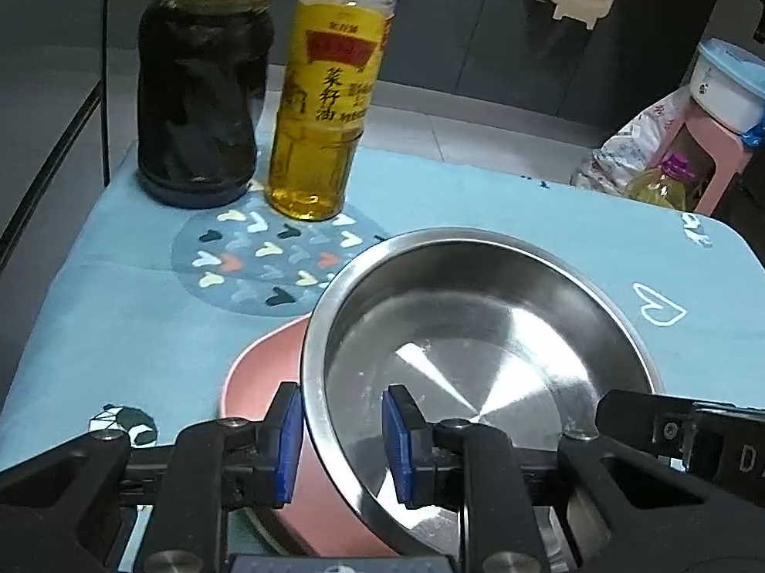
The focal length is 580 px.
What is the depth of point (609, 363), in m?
0.19
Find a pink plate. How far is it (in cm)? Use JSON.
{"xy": [262, 372], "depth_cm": 23.7}
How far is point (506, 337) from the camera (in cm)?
20.0
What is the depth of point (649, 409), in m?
0.14
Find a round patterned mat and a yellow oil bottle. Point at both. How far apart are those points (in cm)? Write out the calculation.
Round patterned mat: pixel (262, 263), depth ≈ 33.2 cm
Yellow oil bottle: pixel (331, 85), depth ≈ 30.5 cm
Offset in the image plane ≈ 10.4 cm
Depth offset = 33.2 - 30.5 = 2.7 cm
Straight-line distance = √(offset in the image plane² + depth offset²) = √(10.4² + 2.7²) = 10.7 cm
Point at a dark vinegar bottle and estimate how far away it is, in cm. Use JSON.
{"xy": [201, 54], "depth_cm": 29.1}
